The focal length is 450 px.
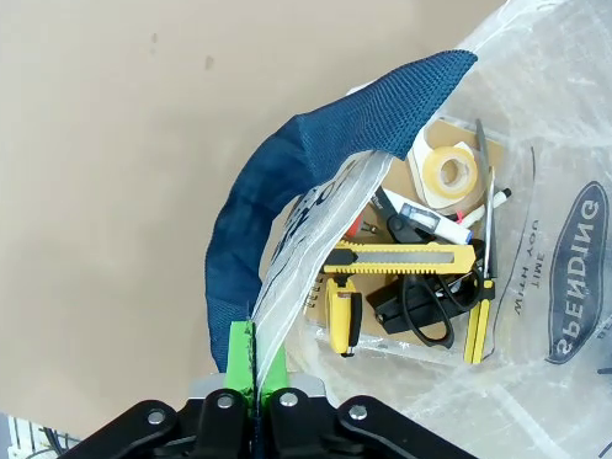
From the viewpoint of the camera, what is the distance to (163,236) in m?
0.396

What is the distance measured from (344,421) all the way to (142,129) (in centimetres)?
35.2

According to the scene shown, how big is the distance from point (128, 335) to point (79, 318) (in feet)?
0.176

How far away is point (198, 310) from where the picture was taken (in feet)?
1.336

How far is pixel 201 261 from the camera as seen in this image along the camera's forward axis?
1.319 ft

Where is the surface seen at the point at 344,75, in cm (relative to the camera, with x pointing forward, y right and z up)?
(39.6, 3.7, 14.2)

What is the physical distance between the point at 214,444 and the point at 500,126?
0.369 metres

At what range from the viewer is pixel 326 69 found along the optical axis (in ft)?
1.293

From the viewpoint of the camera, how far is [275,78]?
39.1 centimetres

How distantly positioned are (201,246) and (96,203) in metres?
0.108

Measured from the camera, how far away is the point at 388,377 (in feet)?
1.317

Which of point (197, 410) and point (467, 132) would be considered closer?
point (197, 410)

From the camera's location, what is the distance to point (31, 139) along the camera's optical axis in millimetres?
371

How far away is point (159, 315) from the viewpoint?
403 millimetres

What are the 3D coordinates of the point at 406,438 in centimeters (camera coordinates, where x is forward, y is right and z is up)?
(9.5, 2.4, -4.8)

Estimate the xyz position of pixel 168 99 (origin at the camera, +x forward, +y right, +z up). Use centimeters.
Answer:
(38.3, -12.4, 12.0)

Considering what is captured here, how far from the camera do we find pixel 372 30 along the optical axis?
39.4 cm

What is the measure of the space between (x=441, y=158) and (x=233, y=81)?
19.6 cm

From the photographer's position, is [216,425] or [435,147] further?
[435,147]

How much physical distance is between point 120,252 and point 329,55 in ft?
0.880
